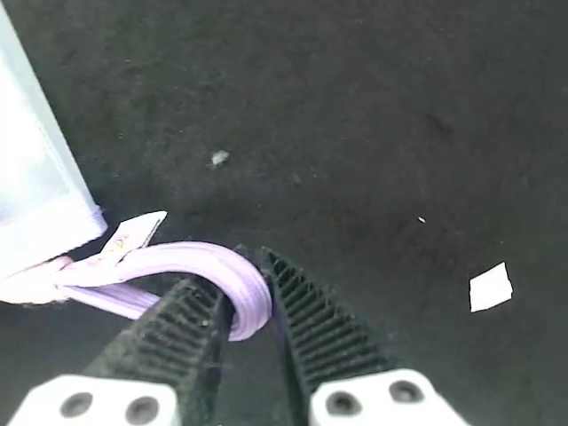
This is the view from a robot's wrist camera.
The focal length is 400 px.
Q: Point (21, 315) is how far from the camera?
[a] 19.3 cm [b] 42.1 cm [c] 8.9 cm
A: a
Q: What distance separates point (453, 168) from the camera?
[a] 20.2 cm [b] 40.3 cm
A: a
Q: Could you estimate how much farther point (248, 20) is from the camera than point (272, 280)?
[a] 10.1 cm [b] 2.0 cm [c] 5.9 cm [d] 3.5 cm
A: c
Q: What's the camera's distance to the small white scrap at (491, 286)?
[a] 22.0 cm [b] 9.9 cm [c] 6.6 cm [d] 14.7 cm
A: a
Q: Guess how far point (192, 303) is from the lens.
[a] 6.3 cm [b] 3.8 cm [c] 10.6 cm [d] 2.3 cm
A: c
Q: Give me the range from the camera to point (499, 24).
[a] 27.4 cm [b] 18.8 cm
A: b
